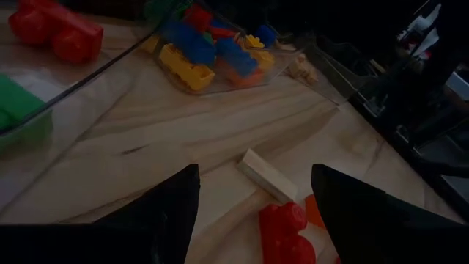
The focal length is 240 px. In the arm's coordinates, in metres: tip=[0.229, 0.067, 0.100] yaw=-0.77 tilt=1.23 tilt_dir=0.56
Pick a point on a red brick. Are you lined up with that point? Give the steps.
Red brick: at (286, 231)
Going straight down, the gripper lands at: (161, 255)
Gap right in the image ≈ 0.103 m
Gap up in the image ≈ 0.033 m
Image right, in the arm's axes = (cos(yaw), sin(yaw)) = (cos(-0.77), sin(-0.77)) = (0.718, -0.696)
Image up, in the arm's axes = (-sin(yaw), cos(yaw)) = (0.696, 0.718)
Move = gap right × image right + gap up × image up = 0.103 × (0.718, -0.696) + 0.033 × (0.696, 0.718) = (0.097, -0.048) m
Target = tip + move = (0.229, 0.067) + (0.097, -0.048) = (0.326, 0.019) m
Distance to move = √(0.097² + (-0.048)²) = 0.108 m
Lined up (within 0.02 m)? 0.108 ≥ 0.02, so no
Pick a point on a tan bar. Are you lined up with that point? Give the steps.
Tan bar: at (267, 176)
Going straight down, the gripper lands at: (161, 255)
Gap right in the image ≈ 0.097 m
Gap up in the image ≈ 0.101 m
Image right, in the arm's axes = (cos(yaw), sin(yaw)) = (cos(-0.77), sin(-0.77)) = (0.718, -0.696)
Image up, in the arm's axes = (-sin(yaw), cos(yaw)) = (0.696, 0.718)
Move = gap right × image right + gap up × image up = 0.097 × (0.718, -0.696) + 0.101 × (0.696, 0.718) = (0.140, 0.005) m
Target = tip + move = (0.229, 0.067) + (0.140, 0.005) = (0.369, 0.072) m
Distance to move = √(0.140² + 0.005²) = 0.140 m
Lined up (within 0.02 m)? 0.140 ≥ 0.02, so no
